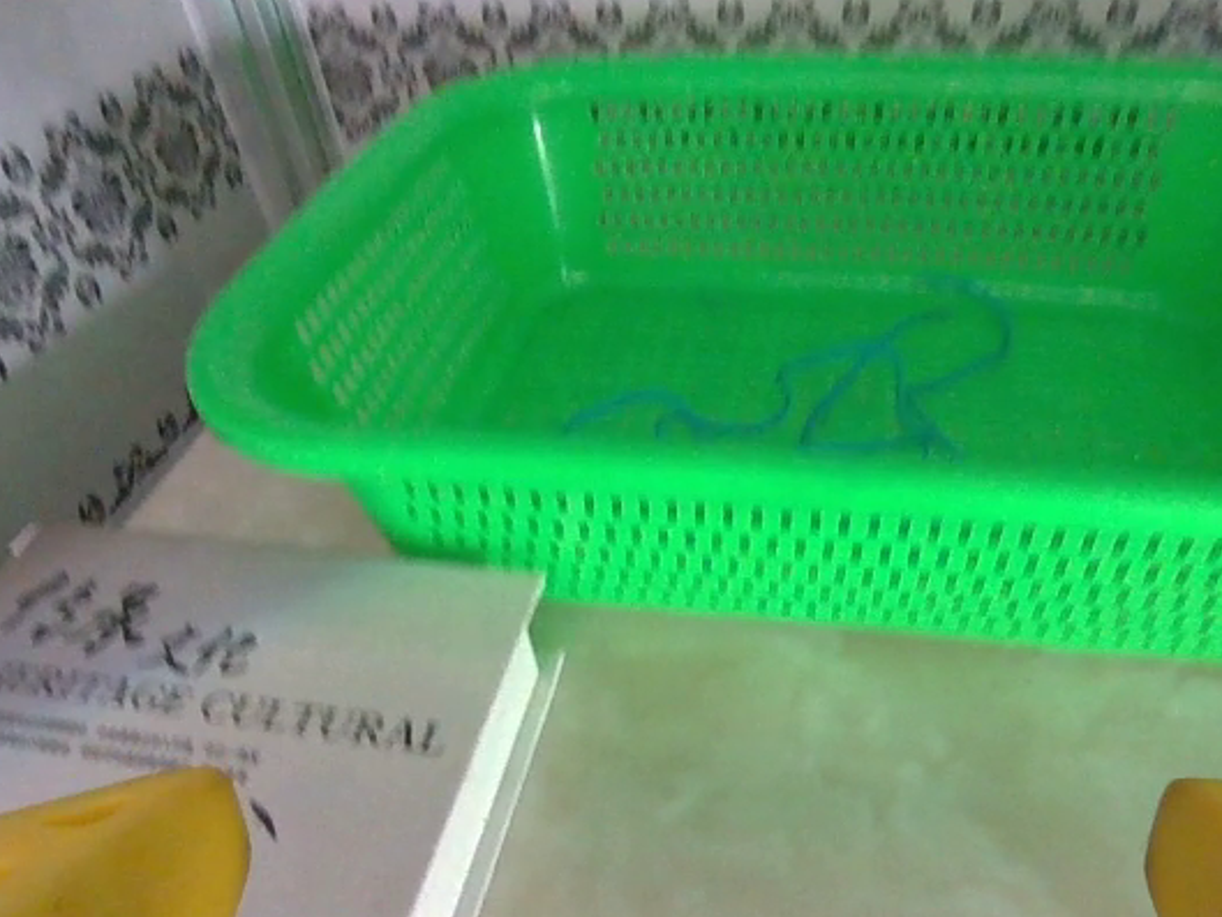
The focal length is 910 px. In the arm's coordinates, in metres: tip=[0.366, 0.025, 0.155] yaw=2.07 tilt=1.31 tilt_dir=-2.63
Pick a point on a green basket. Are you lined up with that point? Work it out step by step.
Green basket: pixel (890, 564)
Going straight down, the gripper lands: below the image
Gap right in the image ≈ 0.048 m
Gap up in the image ≈ 0.116 m
Image right, in the arm's axes = (cos(yaw), sin(yaw)) = (cos(2.07), sin(2.07)) = (-0.479, 0.878)
Image up, in the arm's axes = (-sin(yaw), cos(yaw)) = (-0.878, -0.479)
Move = gap right × image right + gap up × image up = 0.048 × (-0.479, 0.878) + 0.116 × (-0.878, -0.479) = (-0.125, -0.013) m
New position = tip + move = (0.366, 0.025) + (-0.125, -0.013) = (0.241, 0.012) m
Length of the move = √((-0.125)² + (-0.013)²) = 0.126 m
Lined up (within 0.02 m)? 0.126 ≥ 0.02, so no
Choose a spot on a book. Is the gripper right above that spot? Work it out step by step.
Book: pixel (222, 717)
Going straight down, the gripper lands: below the image
Gap right in the image ≈ -0.122 m
Gap up in the image ≈ 0.085 m
Image right, in the arm's axes = (cos(yaw), sin(yaw)) = (cos(2.07), sin(2.07)) = (-0.479, 0.878)
Image up, in the arm's axes = (-sin(yaw), cos(yaw)) = (-0.878, -0.479)
Move = gap right × image right + gap up × image up = -0.122 × (-0.479, 0.878) + 0.085 × (-0.878, -0.479) = (-0.016, -0.148) m
New position = tip + move = (0.366, 0.025) + (-0.016, -0.148) = (0.350, -0.123) m
Length of the move = √((-0.016)² + (-0.148)²) = 0.149 m
Lined up (within 0.02 m)? 0.149 ≥ 0.02, so no
